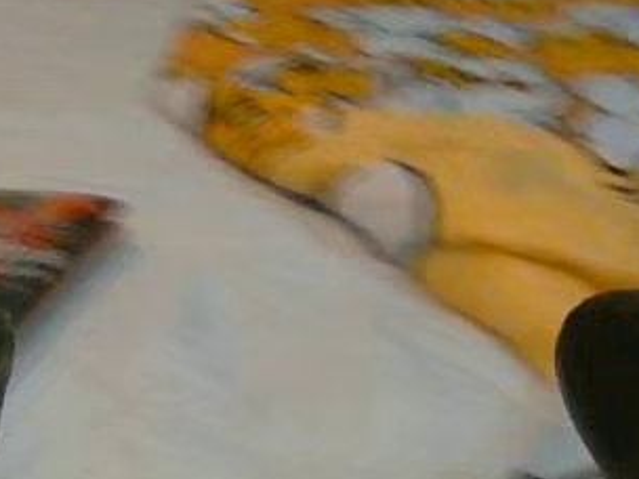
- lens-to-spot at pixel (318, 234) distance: 50.5 centimetres
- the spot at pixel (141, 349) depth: 38.7 centimetres
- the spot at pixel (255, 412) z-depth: 36.0 centimetres
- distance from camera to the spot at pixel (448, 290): 44.5 centimetres
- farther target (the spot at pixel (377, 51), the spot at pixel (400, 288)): the spot at pixel (377, 51)
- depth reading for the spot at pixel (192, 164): 59.3 centimetres
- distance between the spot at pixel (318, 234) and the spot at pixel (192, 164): 13.4 centimetres
